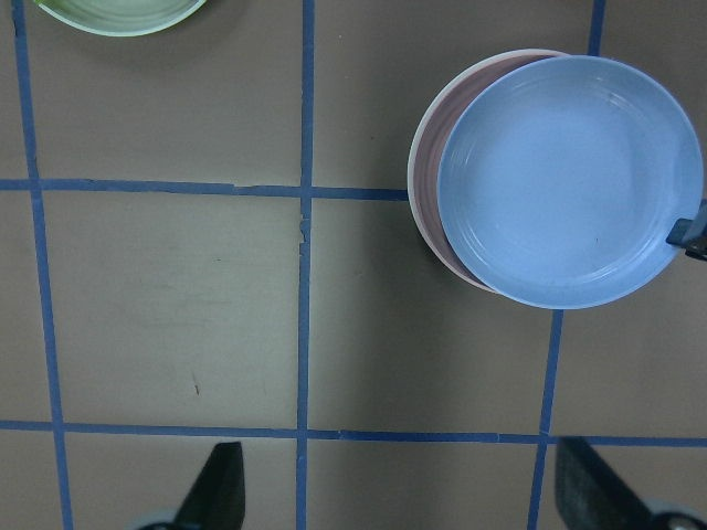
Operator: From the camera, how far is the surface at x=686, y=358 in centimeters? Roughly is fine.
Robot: About 50cm.
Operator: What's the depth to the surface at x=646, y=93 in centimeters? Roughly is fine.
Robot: About 39cm.
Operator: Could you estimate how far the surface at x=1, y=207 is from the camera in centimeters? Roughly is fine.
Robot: About 46cm.
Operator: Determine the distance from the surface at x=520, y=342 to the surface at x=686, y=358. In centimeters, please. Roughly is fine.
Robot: About 16cm.
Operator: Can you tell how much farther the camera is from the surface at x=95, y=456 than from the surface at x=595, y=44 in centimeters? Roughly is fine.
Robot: About 8cm.
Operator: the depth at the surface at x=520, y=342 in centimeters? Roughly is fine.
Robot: About 49cm.
